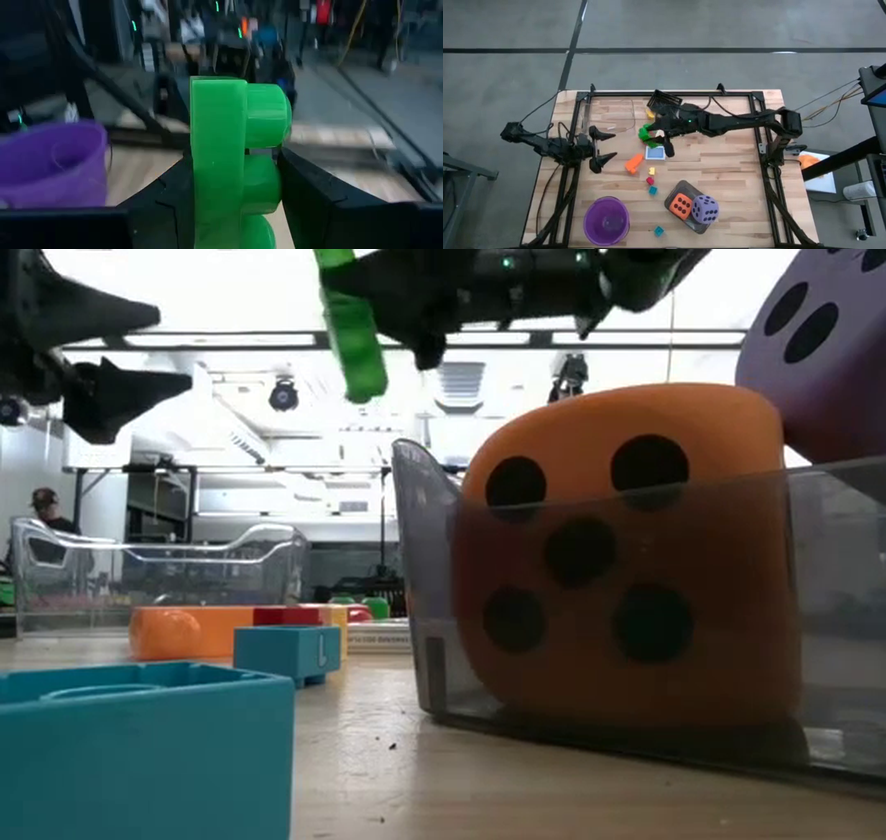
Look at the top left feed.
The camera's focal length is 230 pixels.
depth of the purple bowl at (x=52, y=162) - 39.0 cm
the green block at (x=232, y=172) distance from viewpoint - 8.8 cm
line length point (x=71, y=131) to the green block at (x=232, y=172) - 39.7 cm
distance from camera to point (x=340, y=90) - 295.2 cm
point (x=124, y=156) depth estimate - 51.9 cm
